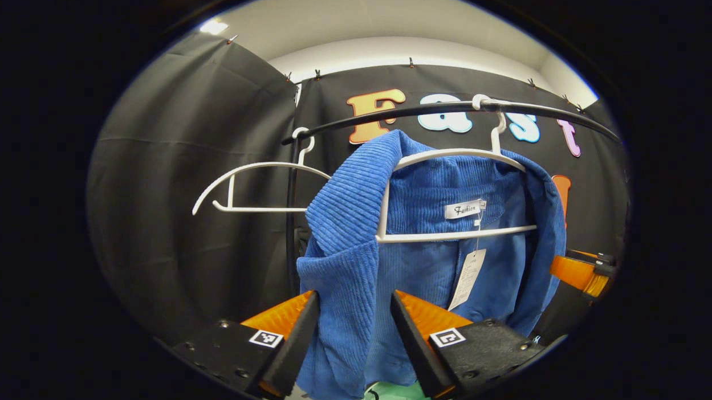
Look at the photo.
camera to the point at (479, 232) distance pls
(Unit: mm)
About 155mm

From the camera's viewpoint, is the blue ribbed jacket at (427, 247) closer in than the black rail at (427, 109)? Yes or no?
Yes

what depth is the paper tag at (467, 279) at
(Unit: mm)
About 167mm

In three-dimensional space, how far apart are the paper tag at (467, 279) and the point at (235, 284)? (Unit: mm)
About 762mm

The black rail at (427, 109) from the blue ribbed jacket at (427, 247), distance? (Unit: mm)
About 205mm

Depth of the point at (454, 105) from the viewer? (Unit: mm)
About 187mm

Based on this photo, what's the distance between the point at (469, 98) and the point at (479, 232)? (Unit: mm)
About 797mm

